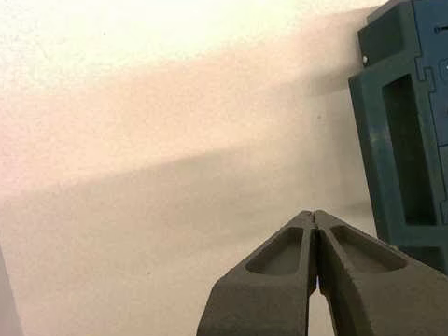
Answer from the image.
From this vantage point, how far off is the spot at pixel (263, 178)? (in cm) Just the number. 34.5
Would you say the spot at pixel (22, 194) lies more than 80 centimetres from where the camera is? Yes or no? no
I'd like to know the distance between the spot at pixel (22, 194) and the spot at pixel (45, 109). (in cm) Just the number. 6.9
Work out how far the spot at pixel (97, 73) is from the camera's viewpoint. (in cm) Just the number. 33.6
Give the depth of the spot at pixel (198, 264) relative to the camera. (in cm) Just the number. 34.9
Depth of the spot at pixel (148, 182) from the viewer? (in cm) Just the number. 34.3
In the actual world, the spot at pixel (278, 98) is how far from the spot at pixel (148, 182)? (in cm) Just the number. 12.9
